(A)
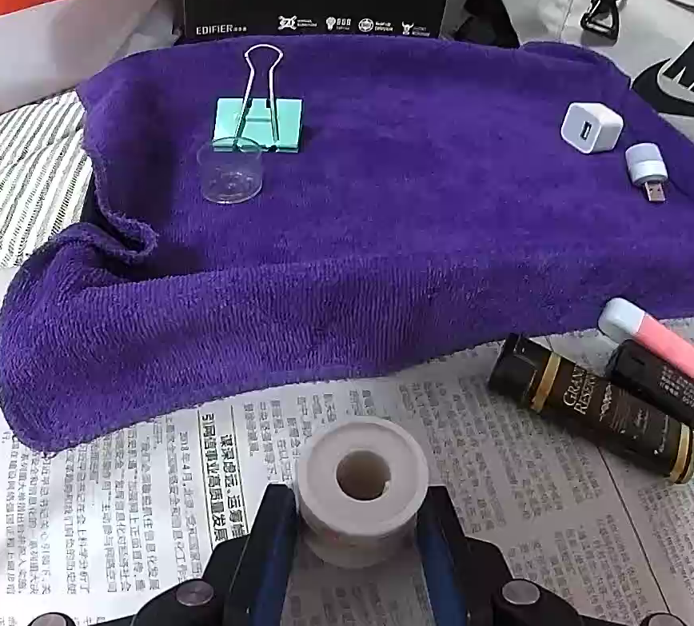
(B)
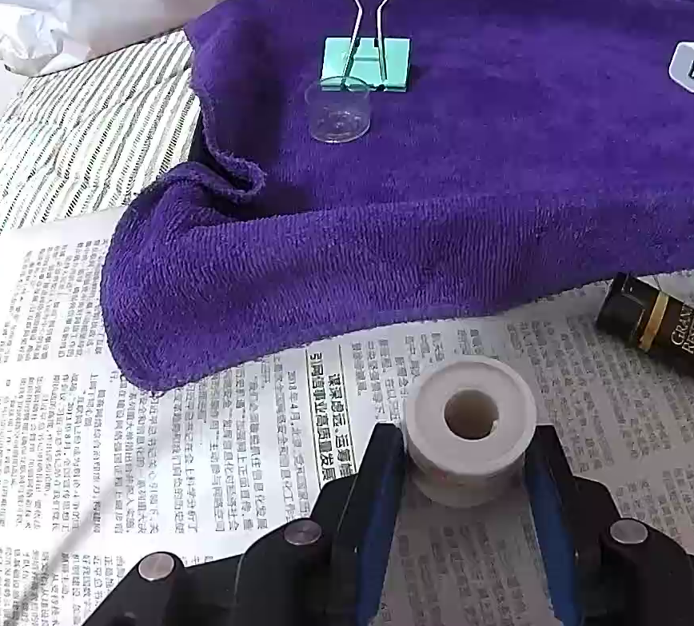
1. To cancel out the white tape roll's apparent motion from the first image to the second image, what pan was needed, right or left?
Right
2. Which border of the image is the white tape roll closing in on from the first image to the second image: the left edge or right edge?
Right edge
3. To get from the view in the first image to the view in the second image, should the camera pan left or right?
Left
